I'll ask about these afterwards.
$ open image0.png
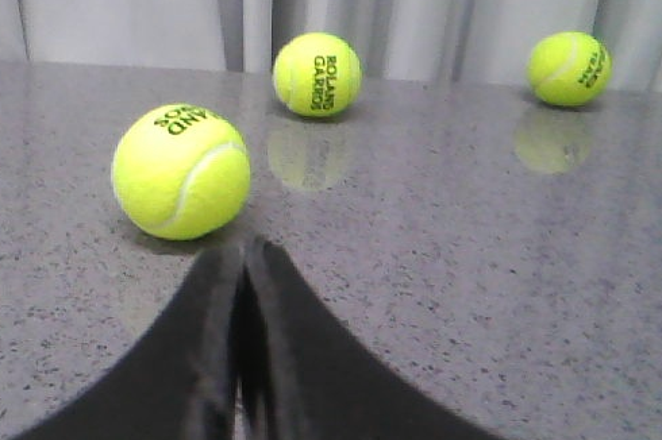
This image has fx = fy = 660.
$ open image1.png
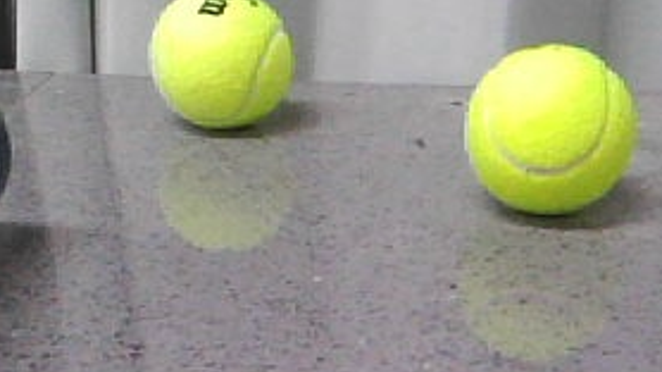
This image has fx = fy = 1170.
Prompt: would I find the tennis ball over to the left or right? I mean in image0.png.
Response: left

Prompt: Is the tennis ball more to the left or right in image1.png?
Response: right

